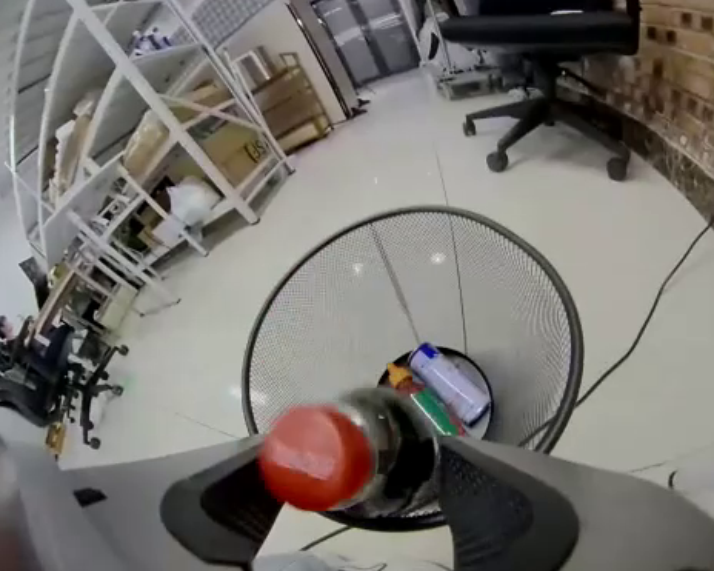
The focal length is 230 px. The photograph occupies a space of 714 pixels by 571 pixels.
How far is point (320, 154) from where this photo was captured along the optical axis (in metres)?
1.544

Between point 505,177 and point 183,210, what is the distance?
4.688 ft

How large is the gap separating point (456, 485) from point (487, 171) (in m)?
0.856

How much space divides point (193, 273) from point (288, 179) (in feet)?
2.755

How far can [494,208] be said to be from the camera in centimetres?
56.1

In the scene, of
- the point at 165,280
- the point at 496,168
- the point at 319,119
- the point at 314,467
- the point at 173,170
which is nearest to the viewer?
the point at 314,467

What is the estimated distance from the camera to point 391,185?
0.842 metres

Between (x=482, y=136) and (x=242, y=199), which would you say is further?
(x=242, y=199)

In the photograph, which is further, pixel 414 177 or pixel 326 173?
pixel 326 173

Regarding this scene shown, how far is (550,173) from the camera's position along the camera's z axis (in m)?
0.567

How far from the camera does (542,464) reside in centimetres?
5.2

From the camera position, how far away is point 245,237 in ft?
3.727

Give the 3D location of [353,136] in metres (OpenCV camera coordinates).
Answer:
(-0.032, -1.080, 1.561)

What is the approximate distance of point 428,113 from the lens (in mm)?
1339

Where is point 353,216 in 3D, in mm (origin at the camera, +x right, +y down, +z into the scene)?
(-14, -242, 805)

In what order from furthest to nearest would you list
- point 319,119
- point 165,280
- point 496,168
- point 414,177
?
1. point 319,119
2. point 165,280
3. point 414,177
4. point 496,168

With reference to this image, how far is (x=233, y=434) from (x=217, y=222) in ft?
4.984

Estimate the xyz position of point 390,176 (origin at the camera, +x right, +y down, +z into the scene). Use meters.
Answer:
(0.130, -0.441, 0.899)

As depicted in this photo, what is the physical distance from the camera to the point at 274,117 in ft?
6.316

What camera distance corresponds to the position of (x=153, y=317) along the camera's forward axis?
46.04 inches

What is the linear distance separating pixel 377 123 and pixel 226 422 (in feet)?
6.348

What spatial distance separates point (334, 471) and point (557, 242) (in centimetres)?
60.2

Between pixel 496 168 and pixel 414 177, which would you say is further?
pixel 414 177
